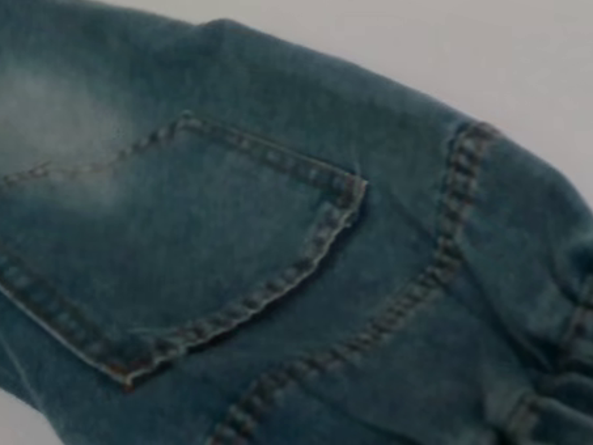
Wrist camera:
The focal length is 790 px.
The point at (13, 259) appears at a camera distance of 30.0 centimetres.
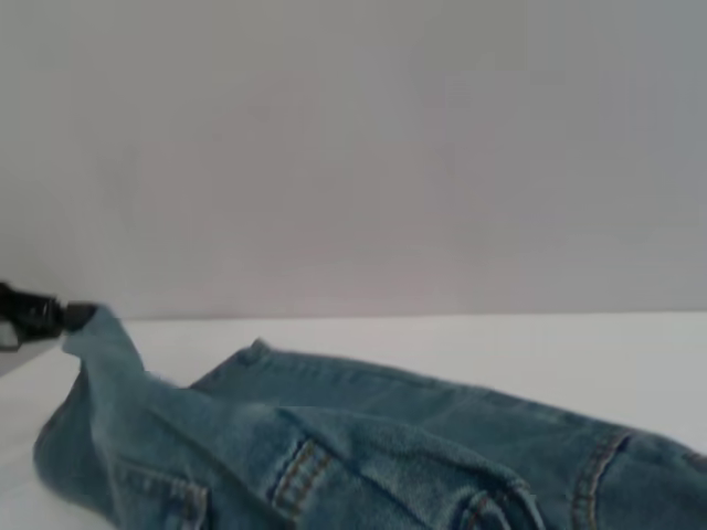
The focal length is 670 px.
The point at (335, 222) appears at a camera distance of 56.3 centimetres.
